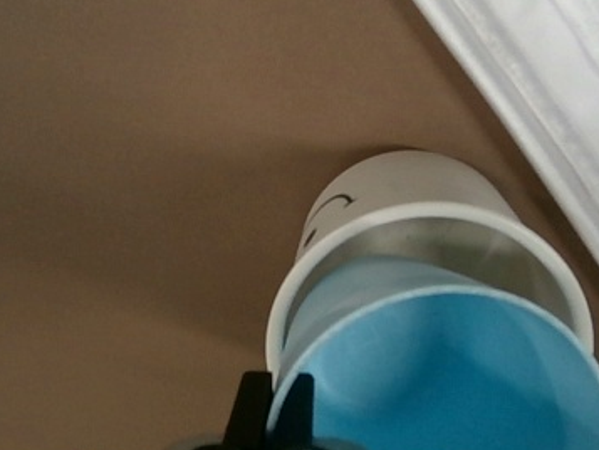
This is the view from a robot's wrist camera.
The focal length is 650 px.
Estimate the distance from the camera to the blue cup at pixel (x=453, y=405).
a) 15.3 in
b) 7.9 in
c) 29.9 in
b
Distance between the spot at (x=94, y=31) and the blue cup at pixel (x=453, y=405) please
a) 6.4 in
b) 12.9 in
a
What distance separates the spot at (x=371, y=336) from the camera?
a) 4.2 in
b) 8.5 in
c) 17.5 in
b
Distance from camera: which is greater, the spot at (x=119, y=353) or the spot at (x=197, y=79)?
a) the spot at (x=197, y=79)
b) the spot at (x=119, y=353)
b
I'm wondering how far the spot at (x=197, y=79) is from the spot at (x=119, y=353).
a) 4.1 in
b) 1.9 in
a
